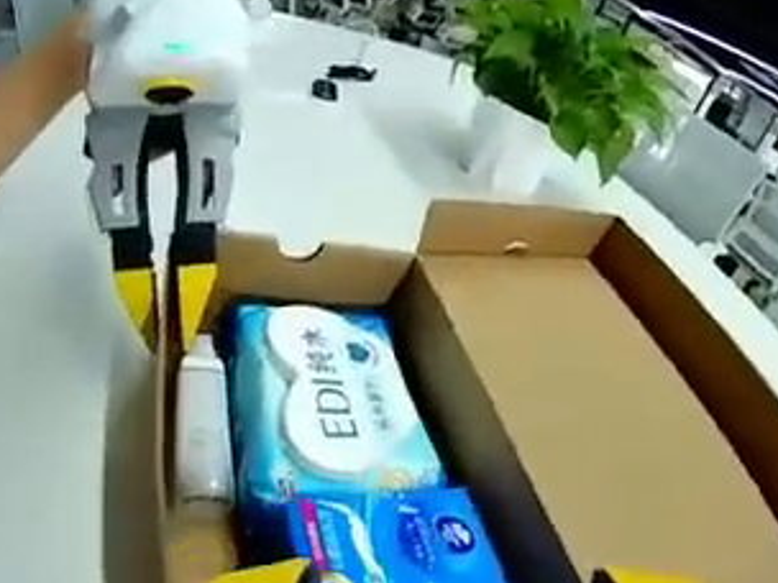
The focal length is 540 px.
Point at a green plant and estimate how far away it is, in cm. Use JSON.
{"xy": [579, 75], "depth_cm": 65.7}
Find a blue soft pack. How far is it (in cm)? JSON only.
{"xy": [323, 410], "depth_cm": 25.8}
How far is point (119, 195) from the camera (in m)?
0.23
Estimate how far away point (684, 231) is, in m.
1.71
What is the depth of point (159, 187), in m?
0.47
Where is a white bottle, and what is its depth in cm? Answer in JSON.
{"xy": [203, 453], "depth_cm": 24.4}
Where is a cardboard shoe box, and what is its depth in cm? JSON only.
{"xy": [612, 435], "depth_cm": 26.9}
